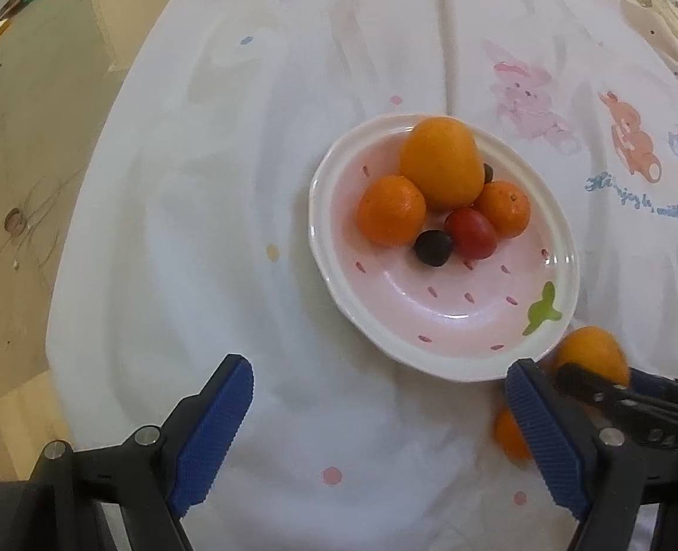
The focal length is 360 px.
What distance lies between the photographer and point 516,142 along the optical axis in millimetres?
284

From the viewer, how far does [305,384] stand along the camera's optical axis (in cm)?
19.0

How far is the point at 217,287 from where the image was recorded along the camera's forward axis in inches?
7.44

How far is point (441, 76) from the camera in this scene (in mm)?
292

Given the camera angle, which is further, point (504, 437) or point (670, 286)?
point (670, 286)

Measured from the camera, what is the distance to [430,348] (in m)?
0.200

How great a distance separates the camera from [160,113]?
0.760ft

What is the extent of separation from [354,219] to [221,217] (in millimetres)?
84

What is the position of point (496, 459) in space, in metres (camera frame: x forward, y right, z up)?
(0.194, 0.096, -0.118)

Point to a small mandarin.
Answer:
(512, 434)

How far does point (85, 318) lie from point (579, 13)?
0.779 m

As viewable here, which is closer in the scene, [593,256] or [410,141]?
[410,141]

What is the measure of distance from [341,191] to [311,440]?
0.490ft

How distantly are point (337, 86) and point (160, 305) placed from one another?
0.209 meters

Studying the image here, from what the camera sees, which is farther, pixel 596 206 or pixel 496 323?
pixel 596 206

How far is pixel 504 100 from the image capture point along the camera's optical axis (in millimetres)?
299

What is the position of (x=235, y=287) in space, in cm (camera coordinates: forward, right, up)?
(19.1, -5.6, -0.6)

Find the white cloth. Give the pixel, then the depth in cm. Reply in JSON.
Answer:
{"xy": [316, 61], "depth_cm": 26.4}

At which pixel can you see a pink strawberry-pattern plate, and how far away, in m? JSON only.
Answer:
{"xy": [494, 310], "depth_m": 0.232}

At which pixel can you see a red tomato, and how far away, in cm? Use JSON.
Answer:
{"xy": [470, 234], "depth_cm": 22.4}

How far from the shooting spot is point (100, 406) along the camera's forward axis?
6.74 inches
